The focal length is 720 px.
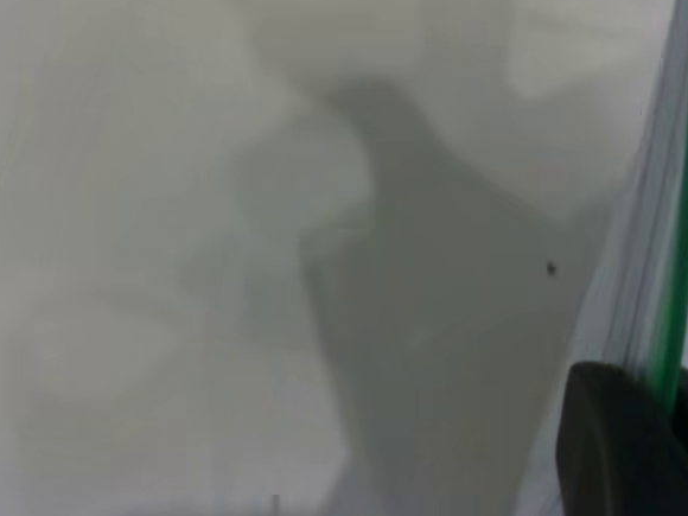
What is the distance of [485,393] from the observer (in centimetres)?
26.5

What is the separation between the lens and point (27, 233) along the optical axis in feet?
0.825

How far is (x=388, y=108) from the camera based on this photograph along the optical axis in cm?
28.8

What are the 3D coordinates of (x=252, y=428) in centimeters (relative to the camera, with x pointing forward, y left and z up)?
(24.9, 3.1, -5.9)

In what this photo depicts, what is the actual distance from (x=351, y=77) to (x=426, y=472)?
154 mm

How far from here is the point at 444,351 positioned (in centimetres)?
26.6

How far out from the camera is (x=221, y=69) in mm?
283

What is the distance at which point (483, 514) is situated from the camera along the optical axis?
25.2cm

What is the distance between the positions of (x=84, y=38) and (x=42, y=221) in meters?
0.076

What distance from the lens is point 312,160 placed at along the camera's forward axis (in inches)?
10.88

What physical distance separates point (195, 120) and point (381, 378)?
119mm

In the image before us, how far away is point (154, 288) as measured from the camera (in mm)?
254

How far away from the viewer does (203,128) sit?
274 millimetres

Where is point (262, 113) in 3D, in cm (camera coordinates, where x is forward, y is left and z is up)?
(28.0, 3.1, 5.6)

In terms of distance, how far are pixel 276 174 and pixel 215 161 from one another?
0.91 inches

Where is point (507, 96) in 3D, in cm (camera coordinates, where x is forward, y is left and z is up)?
(29.6, -6.6, 6.6)

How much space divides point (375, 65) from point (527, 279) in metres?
0.105

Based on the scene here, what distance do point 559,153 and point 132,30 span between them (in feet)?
0.574
